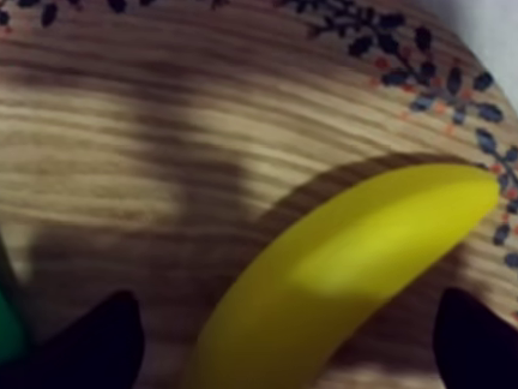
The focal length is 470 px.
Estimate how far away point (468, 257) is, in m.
0.141
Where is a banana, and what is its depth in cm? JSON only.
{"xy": [354, 252], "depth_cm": 10.7}
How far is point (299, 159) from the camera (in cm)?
13.3
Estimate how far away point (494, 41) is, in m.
0.139
